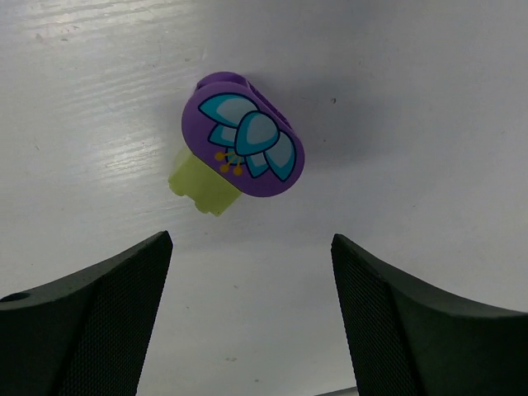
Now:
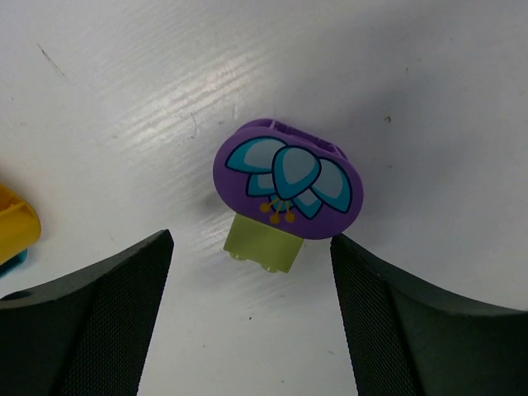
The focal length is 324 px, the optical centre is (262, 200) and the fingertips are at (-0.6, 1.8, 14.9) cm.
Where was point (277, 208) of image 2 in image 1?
[230, 160]
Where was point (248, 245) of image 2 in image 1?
[192, 184]
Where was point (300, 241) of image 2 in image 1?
[238, 193]
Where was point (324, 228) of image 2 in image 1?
[262, 189]
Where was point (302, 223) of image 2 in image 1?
[246, 179]
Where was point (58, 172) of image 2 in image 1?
out of view
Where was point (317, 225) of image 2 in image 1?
[257, 184]
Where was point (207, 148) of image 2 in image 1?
[167, 81]
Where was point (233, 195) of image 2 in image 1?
[195, 136]
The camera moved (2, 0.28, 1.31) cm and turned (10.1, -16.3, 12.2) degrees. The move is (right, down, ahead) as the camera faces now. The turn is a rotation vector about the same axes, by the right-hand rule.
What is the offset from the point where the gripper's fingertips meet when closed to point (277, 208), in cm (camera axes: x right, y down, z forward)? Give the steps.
Match in image 1: (230, 160)
Lens distortion: small
With the camera's turn undone = (230, 160) rotated by (-10.1, 16.3, -12.2) degrees = (321, 215)
Parallax in x = 321 - 277 = 44 px
Pixels from centre = 321 - 262 = 59 px
Depth = (focal length * move right - pixels from centre * move ahead) / parallax = (324 * 2 - 59 * 1.31) / 44 = (648 - 77.29) / 44 = 570.71 / 44 = 13.0 cm
Right of the camera = (x - centre x) * depth / focal length = (277 - 262) * 13.0 / 324 = 0.6 cm
Down from the camera = (y - centre y) * depth / focal length = (208 - 200) * 13.0 / 324 = 0.3 cm
Offset = (right, down, depth) - fingertips = (0.6, 0.3, 13.0) - (-0.6, 1.8, 14.9) = (1.2, -1.5, -1.9) cm
Between the fingers? no
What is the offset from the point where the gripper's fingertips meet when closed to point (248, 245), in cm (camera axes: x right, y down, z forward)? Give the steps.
Match in image 1: (192, 184)
Lens distortion: small
With the camera's turn undone = (192, 184) rotated by (-10.1, 16.3, -12.2) degrees = (289, 246)
Parallax in x = 289 - 248 = 41 px
Pixels from centre = 289 - 262 = 27 px
Depth = (focal length * move right - pixels from centre * move ahead) / parallax = (324 * 2 - 27 * 1.31) / 41 = (648 - 35.37) / 41 = 612.63 / 41 = 14.9 cm
Right of the camera = (x - centre x) * depth / focal length = (248 - 262) * 14.9 / 324 = -0.6 cm
Down from the camera = (y - centre y) * depth / focal length = (245 - 200) * 14.9 / 324 = 2.1 cm
Offset = (right, down, depth) - fingertips = (-0.6, 2.1, 14.9) - (-0.6, 1.8, 14.9) = (0.0, 0.3, 0.0) cm
Between the fingers? yes
